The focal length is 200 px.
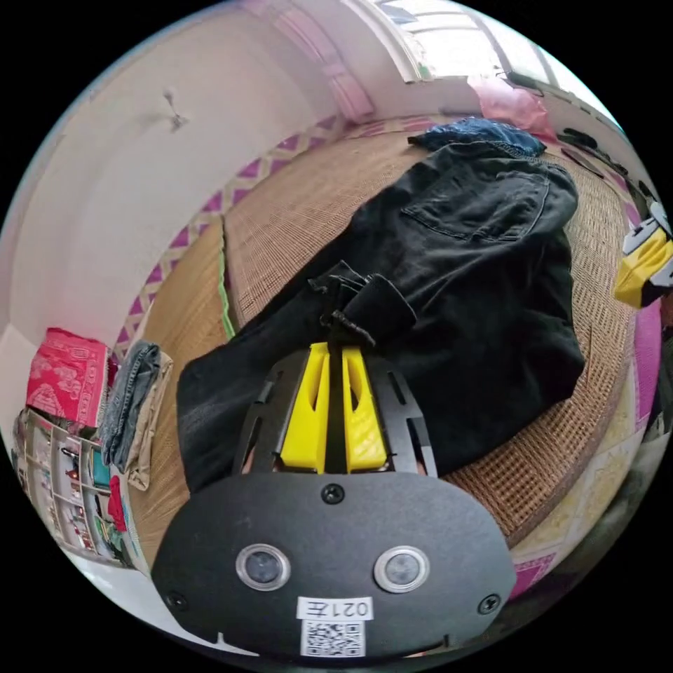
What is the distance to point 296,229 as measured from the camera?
0.510 metres

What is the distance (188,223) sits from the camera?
150.8cm

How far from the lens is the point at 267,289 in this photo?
42.2 centimetres

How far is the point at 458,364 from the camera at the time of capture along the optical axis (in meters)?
0.167

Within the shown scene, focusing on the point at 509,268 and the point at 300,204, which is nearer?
the point at 509,268

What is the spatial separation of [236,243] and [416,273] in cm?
81.7

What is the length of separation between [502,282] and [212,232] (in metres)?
1.892

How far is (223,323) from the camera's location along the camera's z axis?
17.11 inches

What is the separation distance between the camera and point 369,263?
0.911 feet

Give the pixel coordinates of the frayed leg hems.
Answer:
[350, 294]

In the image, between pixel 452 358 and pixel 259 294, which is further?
pixel 259 294

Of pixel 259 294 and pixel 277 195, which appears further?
pixel 277 195

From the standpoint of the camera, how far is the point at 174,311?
0.778m

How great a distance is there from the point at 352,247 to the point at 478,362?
0.242m

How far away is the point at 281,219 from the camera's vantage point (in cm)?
61.5

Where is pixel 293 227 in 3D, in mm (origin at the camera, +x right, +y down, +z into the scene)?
(-134, -342, 526)

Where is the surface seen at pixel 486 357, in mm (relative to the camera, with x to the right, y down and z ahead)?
(143, 15, 158)

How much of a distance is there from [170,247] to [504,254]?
8.585ft
